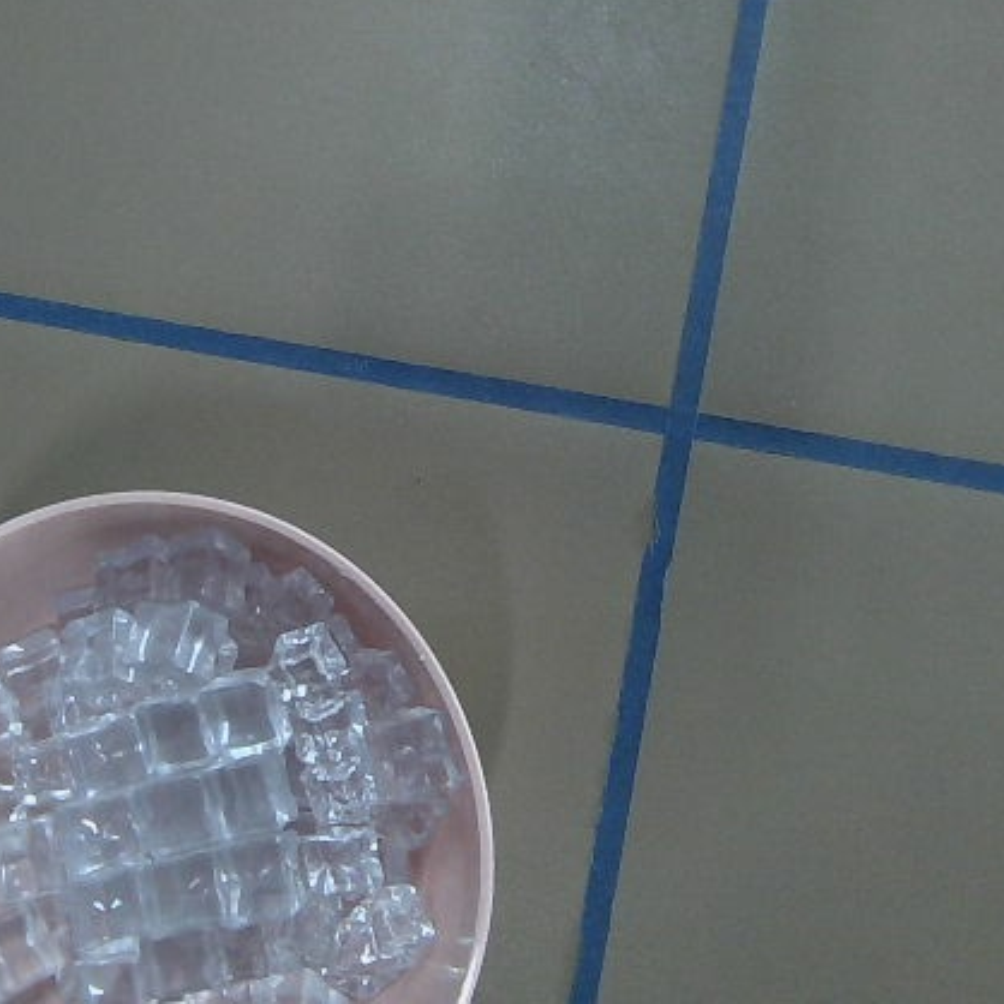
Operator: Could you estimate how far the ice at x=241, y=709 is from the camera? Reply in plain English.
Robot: The distance between the lens and the ice at x=241, y=709 is 346 mm.
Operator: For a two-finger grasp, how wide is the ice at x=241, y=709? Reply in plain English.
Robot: The span of the ice at x=241, y=709 from edge to edge is 25 mm.
